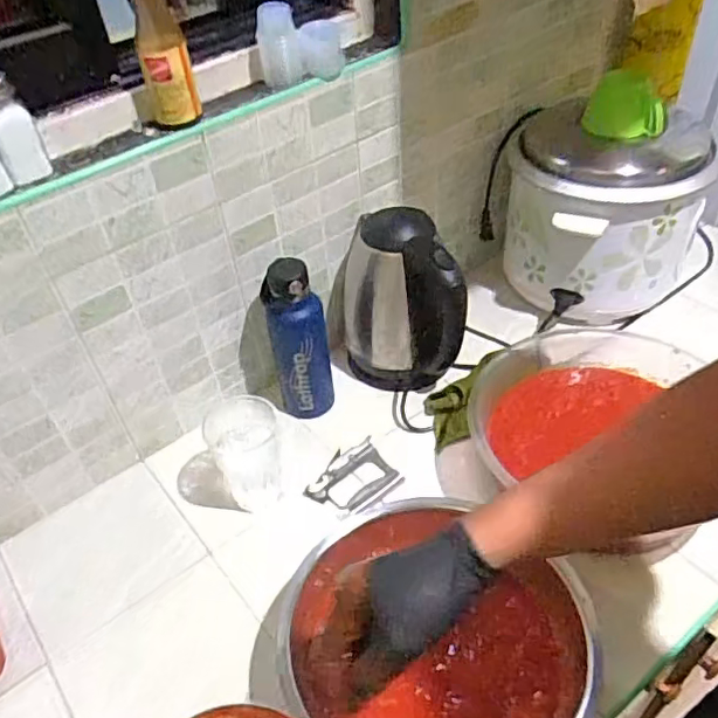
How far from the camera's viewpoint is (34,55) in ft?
2.035

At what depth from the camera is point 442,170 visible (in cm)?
95.4

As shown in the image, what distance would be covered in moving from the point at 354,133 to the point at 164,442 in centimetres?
46.8

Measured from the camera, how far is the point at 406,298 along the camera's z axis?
82.2cm

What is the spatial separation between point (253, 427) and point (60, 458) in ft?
0.789

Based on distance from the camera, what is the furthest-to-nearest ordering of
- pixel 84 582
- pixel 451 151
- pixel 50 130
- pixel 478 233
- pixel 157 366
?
pixel 478 233, pixel 451 151, pixel 157 366, pixel 84 582, pixel 50 130

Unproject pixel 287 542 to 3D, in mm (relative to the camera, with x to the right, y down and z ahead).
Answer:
(-87, 221, 776)

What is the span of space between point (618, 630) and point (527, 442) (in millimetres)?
215

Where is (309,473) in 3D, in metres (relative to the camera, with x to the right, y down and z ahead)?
(-0.062, 0.143, 0.808)

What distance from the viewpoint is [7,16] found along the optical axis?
1.957 ft

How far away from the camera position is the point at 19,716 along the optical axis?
0.622m

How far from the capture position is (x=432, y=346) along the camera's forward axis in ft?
2.819

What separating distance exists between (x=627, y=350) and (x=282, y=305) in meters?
0.432

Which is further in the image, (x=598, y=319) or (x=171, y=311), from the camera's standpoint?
(x=598, y=319)

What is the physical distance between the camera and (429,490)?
788 millimetres

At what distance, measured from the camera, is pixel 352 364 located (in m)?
0.964

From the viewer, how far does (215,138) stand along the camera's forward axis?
694 millimetres

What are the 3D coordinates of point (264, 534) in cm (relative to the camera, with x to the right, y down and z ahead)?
(-11.5, 21.4, 78.1)

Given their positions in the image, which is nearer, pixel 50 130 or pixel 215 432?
pixel 50 130

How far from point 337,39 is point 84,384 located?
49.0 centimetres

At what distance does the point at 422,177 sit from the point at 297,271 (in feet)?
0.924

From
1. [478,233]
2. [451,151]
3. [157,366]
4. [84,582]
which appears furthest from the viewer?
[478,233]

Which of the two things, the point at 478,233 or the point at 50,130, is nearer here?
the point at 50,130
